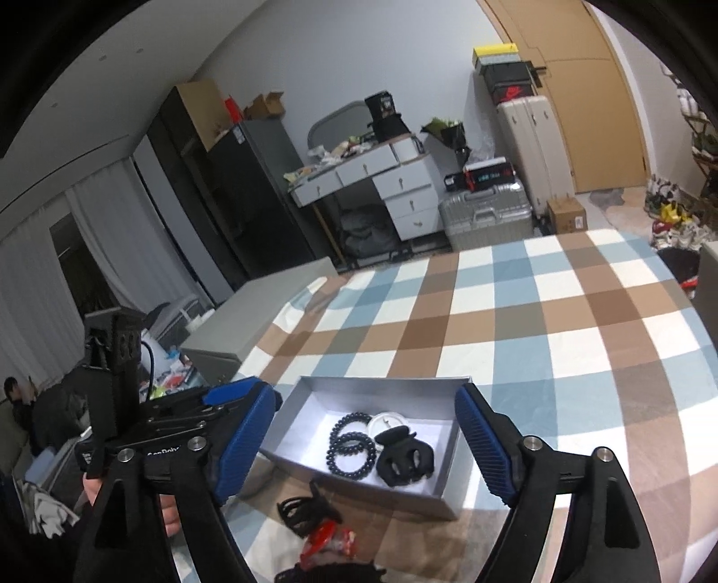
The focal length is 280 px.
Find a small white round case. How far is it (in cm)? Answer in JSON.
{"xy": [388, 420], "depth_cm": 25.5}
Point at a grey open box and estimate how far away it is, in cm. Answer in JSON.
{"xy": [310, 395], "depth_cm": 29.5}
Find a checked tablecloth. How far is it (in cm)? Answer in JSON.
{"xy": [560, 323], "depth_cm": 26.0}
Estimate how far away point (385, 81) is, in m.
1.461
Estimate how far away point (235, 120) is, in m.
1.743
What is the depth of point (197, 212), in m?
2.288
